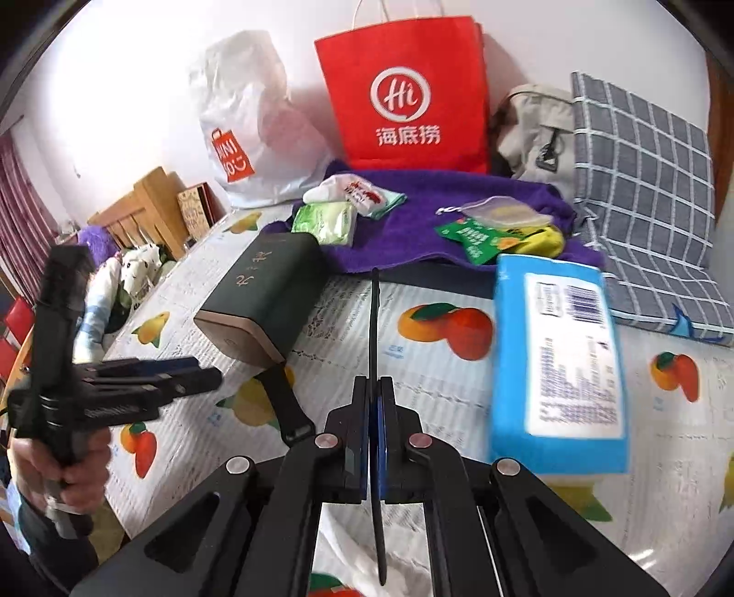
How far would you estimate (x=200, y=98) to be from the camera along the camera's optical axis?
11.41 inches

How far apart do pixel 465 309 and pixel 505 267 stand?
65 millimetres

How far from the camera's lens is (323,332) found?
0.851ft

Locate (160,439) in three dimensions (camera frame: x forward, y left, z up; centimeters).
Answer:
(20.3, 21.3, -12.7)

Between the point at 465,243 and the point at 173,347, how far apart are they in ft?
1.167

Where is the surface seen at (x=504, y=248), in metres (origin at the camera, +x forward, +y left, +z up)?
(0.219, -0.113, 0.055)

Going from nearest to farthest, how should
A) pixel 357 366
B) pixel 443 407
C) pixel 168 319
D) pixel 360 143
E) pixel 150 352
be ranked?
1. pixel 443 407
2. pixel 357 366
3. pixel 150 352
4. pixel 168 319
5. pixel 360 143

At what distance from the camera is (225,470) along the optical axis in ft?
0.198

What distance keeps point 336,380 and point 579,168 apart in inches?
13.42

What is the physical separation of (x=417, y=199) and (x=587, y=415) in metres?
0.344

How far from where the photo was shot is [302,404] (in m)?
0.214

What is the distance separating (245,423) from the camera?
0.207 meters

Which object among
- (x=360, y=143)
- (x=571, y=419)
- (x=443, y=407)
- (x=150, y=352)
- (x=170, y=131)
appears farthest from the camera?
(x=170, y=131)

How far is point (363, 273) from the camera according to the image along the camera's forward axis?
0.999 feet

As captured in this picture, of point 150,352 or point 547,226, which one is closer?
point 547,226

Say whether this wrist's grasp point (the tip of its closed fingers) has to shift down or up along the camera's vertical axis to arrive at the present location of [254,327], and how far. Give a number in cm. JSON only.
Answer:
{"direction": "up", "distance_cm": 2.5}

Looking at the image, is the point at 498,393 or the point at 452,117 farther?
the point at 452,117

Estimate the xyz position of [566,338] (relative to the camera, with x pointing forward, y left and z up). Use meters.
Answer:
(0.141, -0.117, -0.016)

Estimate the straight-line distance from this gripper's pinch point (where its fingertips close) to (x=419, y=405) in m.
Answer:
0.081

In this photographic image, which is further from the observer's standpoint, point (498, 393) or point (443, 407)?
point (443, 407)

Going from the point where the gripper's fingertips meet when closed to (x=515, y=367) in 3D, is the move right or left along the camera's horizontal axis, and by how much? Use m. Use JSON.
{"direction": "right", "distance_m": 0.078}

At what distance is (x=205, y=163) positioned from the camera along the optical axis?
64.6cm

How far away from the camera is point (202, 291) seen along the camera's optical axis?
345mm

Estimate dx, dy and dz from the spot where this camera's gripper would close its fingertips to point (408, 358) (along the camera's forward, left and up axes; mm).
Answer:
(95, -28, -1)

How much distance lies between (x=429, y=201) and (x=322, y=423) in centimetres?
31.3

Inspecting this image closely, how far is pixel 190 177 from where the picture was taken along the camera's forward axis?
0.706 metres

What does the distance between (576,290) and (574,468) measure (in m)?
0.120
